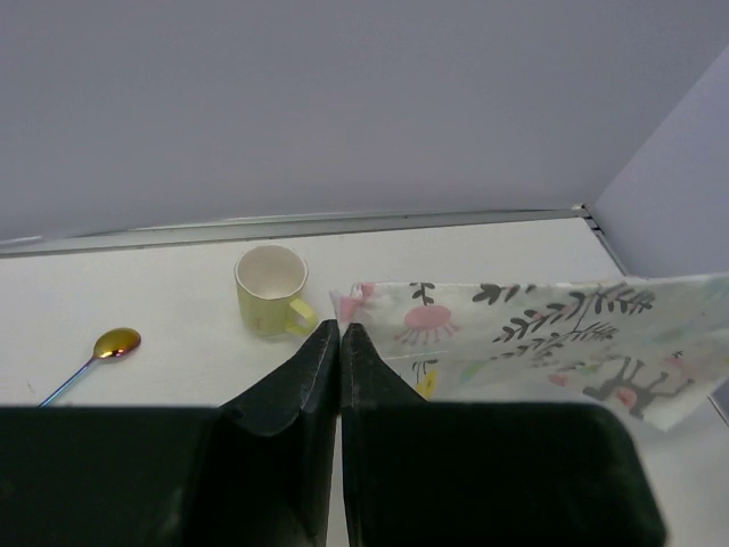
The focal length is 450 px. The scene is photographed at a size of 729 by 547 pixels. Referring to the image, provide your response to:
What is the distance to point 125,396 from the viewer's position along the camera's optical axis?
20.16 inches

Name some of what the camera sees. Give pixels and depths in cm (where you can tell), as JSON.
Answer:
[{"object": "yellow-green cup", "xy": [271, 291], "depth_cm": 54.5}, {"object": "mat", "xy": [535, 342]}, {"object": "spoon", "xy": [97, 356], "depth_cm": 52.3}]

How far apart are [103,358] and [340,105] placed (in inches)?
16.82

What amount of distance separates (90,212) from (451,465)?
70.2 cm

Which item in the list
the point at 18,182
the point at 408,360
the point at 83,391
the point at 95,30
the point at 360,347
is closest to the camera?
the point at 360,347

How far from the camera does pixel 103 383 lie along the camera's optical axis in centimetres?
51.6

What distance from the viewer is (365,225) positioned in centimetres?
75.1

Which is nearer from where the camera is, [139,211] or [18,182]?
[18,182]

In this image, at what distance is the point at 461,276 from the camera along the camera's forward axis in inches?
28.36

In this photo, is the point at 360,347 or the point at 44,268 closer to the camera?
the point at 360,347

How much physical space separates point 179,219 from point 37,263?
192 millimetres

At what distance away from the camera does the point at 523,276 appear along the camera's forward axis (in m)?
0.746

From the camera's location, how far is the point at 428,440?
33mm

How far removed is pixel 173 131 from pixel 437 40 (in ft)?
1.114

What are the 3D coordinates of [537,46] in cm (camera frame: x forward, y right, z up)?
(57.1, 23.0, 30.4)

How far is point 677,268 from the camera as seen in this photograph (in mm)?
757

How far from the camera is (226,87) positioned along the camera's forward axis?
1.681 feet

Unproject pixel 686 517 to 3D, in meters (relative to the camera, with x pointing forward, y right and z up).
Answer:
(0.548, 0.406, -0.295)
